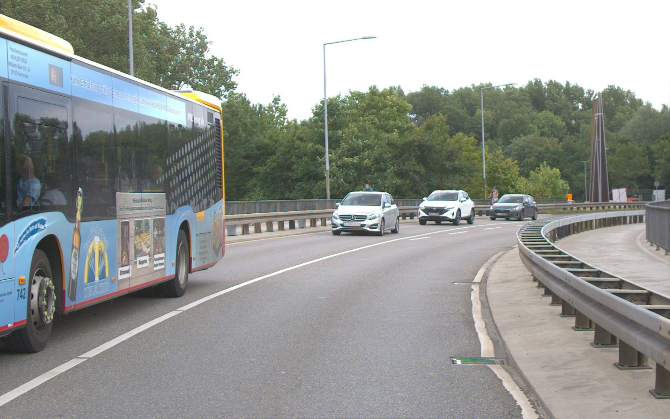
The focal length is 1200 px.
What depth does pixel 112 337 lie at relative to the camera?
1221 cm

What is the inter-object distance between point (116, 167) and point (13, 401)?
1152 cm

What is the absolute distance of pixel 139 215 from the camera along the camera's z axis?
14.0 meters

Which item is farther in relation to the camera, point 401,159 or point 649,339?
point 401,159

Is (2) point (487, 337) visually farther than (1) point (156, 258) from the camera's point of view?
No

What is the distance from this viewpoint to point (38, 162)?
418 inches

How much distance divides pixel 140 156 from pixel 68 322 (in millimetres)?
6000

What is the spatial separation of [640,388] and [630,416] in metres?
0.89

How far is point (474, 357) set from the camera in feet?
36.9

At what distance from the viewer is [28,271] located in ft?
33.7

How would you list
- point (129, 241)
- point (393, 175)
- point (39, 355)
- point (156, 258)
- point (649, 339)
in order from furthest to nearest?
point (393, 175) → point (156, 258) → point (129, 241) → point (39, 355) → point (649, 339)

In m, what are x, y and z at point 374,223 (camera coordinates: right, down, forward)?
(1.46, 0.65, 41.40)

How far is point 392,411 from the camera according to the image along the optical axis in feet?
27.6

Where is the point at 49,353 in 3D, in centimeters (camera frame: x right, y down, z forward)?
(-258, 134, 1087)

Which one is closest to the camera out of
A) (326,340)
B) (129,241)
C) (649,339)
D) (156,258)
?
(649,339)

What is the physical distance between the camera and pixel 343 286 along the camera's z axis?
1968cm

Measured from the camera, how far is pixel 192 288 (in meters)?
17.1

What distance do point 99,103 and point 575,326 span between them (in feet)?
18.2

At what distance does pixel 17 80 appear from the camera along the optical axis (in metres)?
10.2

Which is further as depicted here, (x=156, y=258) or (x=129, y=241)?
(x=156, y=258)

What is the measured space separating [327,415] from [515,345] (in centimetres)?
403

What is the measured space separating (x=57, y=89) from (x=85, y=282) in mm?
2054

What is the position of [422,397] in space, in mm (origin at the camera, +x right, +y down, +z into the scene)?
(674, 1435, 8974)
